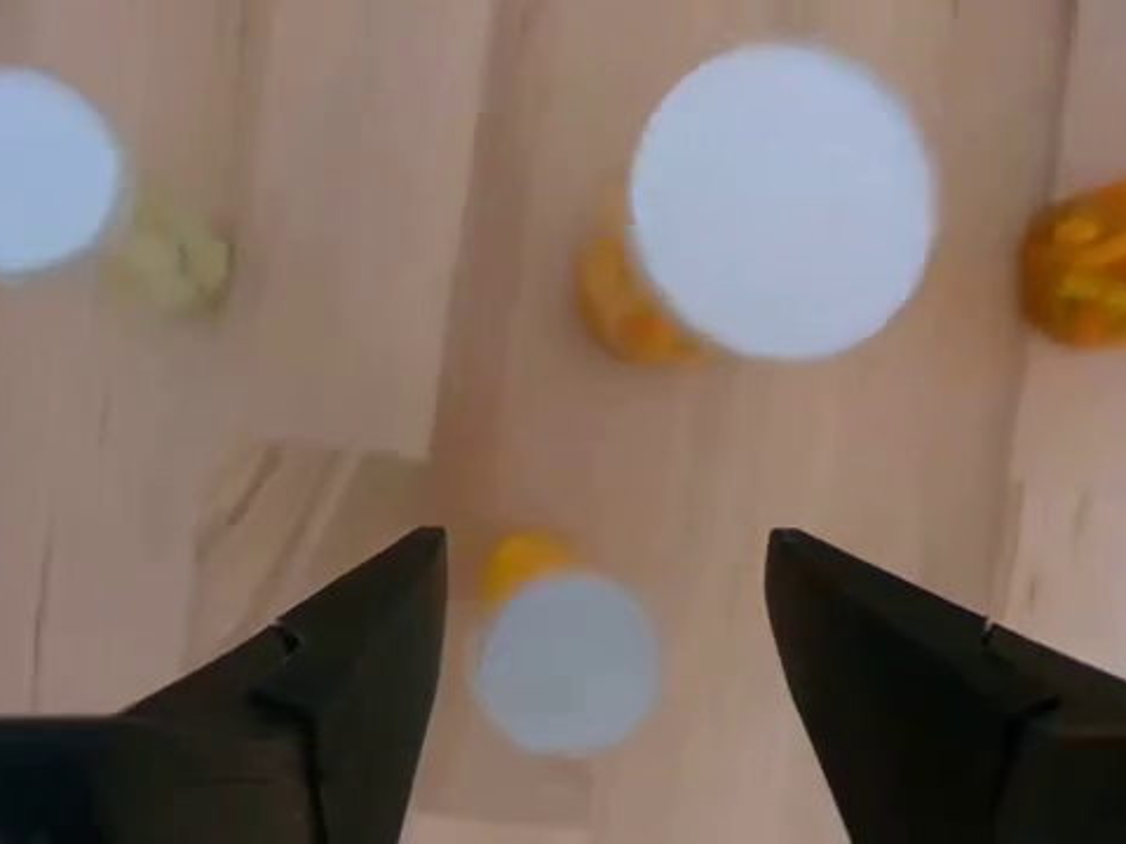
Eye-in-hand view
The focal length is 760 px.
### How wide is the small white cap near (779, 235) where the fingers would close on it?
4.5 cm

### Give the depth of the small white cap near (779, 235) relative to the camera.
10.6 cm

